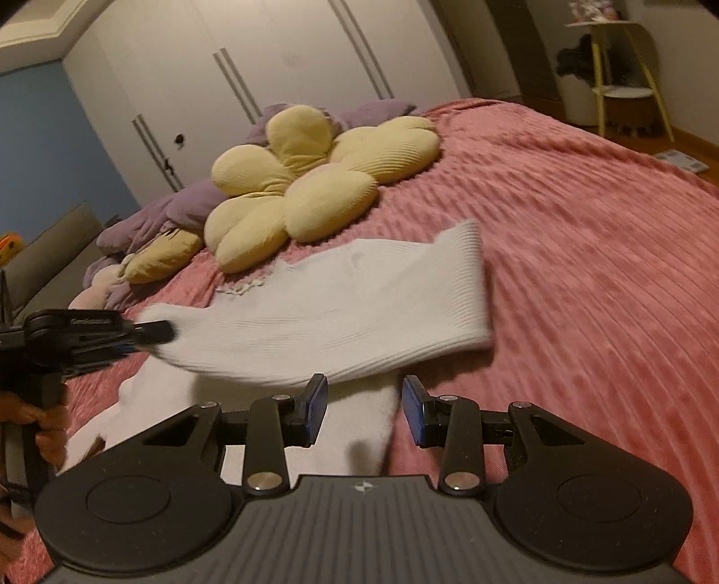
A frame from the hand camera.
Estimate how far from the lens point <536, 244> is.
A: 0.101 metres
B: 0.251 metres
C: 0.159 metres
B
How much distance separates the camera from point <347, 37>?
A: 1.029 metres
B: 0.461 metres
C: 0.689 metres
D: 1.537 metres
D
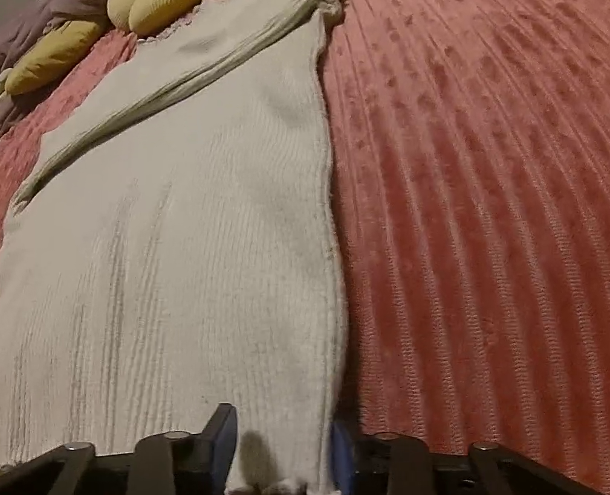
Estimate how far from the lens point <480, 84> is.
A: 0.192 metres
B: 0.093 metres
A
How much distance separates the camera from point <114, 468>?
A: 0.077 metres
B: 0.013 metres
C: 0.023 metres
D: 0.042 metres
A
